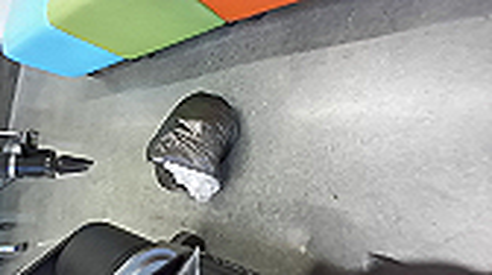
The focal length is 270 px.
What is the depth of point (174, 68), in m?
1.209
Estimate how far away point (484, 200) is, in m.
0.551
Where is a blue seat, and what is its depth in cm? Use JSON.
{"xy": [39, 45], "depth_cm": 114.1}
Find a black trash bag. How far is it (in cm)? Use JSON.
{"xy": [194, 141], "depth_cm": 78.2}
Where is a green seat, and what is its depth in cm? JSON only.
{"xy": [133, 27], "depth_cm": 96.0}
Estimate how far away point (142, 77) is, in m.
1.349
